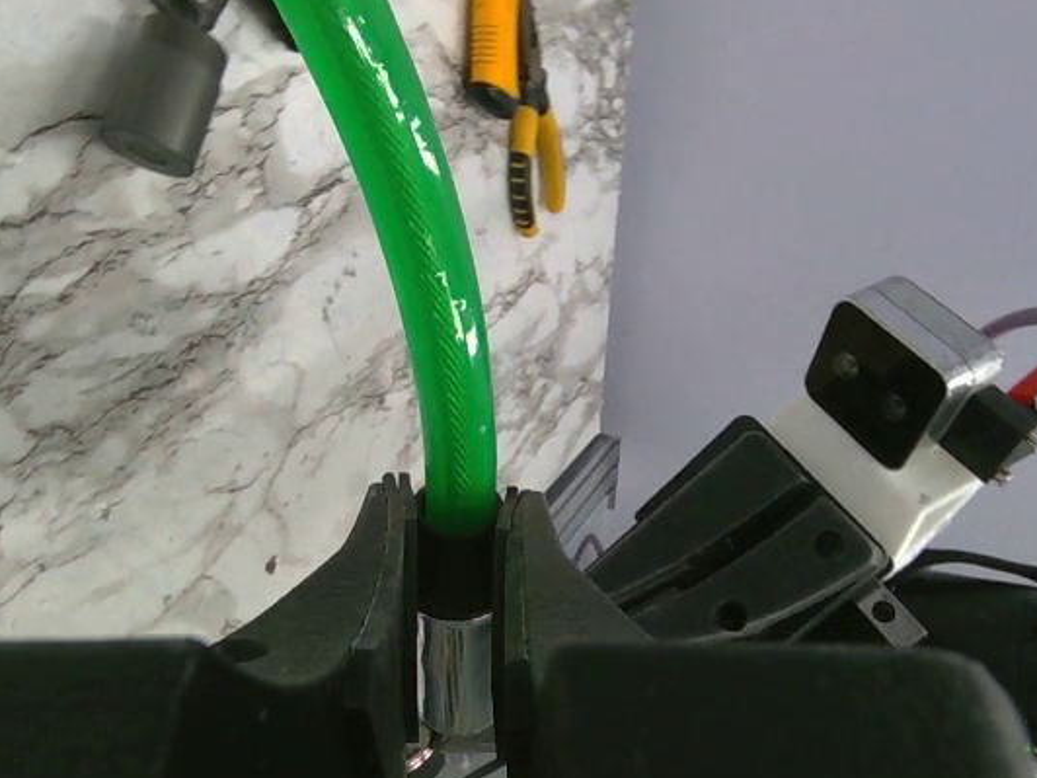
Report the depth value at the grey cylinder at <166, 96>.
22.3 cm
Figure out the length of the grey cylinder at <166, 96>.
4.4 cm
